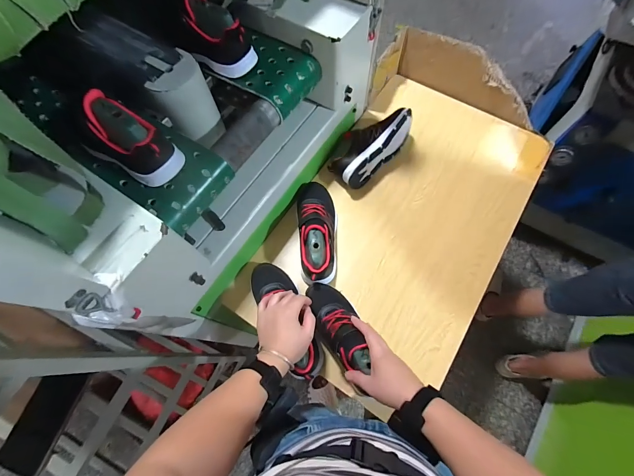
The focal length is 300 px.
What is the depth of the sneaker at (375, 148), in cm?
74.0
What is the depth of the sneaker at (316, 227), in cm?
65.7
